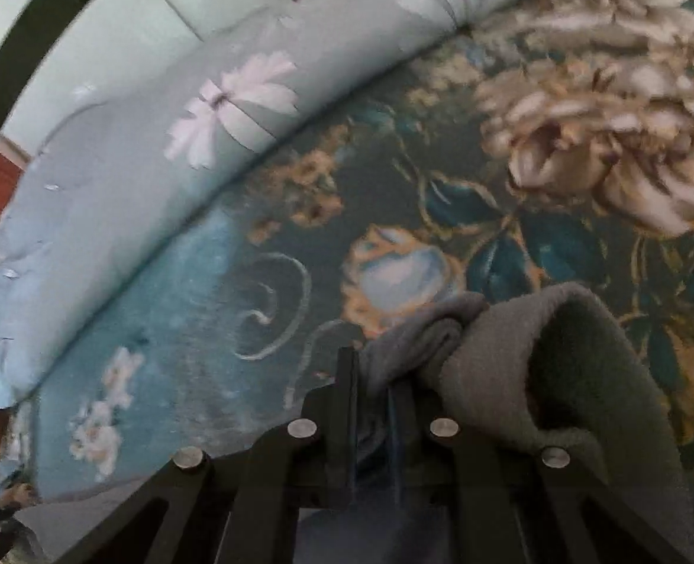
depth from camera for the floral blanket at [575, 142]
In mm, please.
175 millimeters
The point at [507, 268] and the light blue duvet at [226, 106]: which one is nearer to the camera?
The point at [507, 268]
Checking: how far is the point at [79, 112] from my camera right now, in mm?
1017 millimeters
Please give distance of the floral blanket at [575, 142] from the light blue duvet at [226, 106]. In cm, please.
33 centimeters
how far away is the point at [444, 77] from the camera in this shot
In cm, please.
27 centimeters
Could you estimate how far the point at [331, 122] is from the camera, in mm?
323 millimeters
